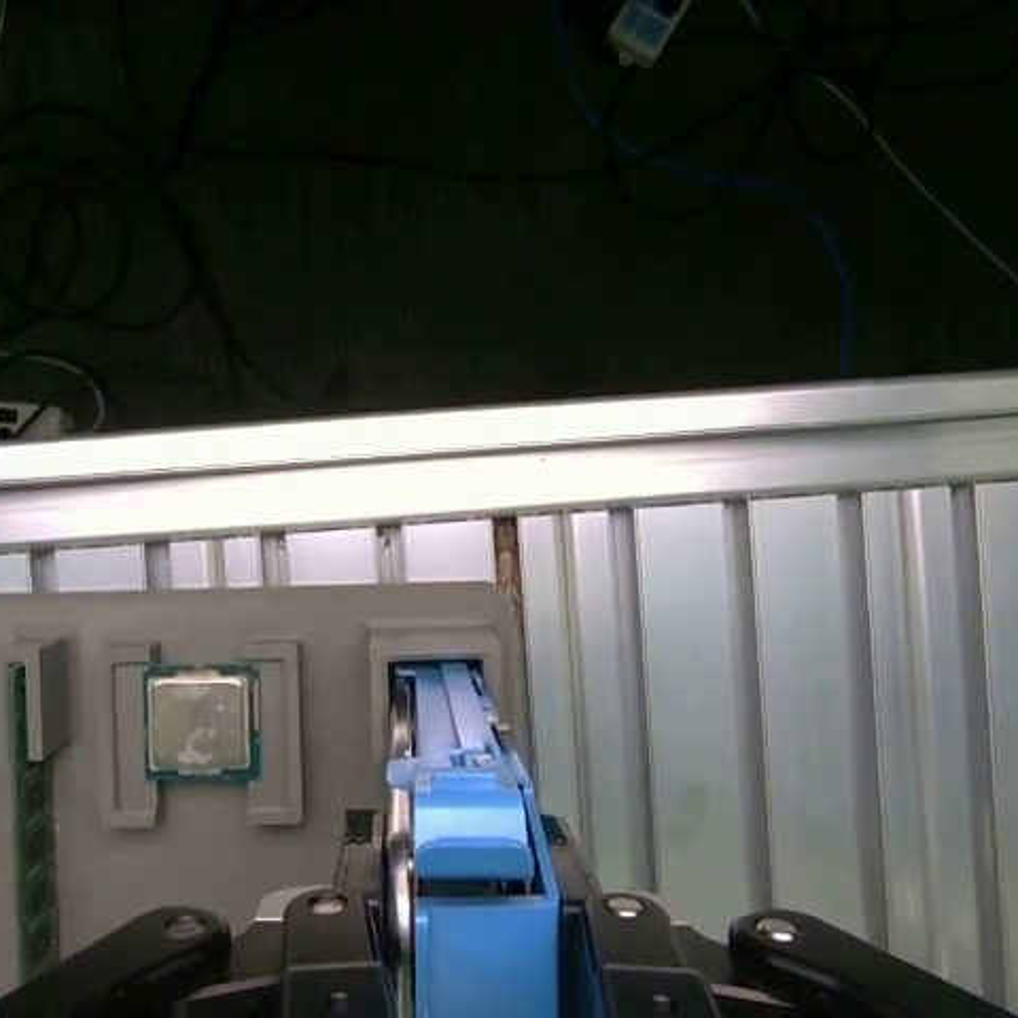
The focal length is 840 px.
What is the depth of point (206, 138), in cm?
111.7
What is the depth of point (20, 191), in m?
1.13
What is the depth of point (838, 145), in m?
1.12
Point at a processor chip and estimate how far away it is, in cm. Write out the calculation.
Position in the image: (198, 709)
Edge pixels: (201, 667), (201, 779)
Span in the image = 779 - 667 = 112 px
Real span: about 3.6 cm
Depth = focal length * real span / span in the image = 840 * 3.6 / 112 = 27.0 cm
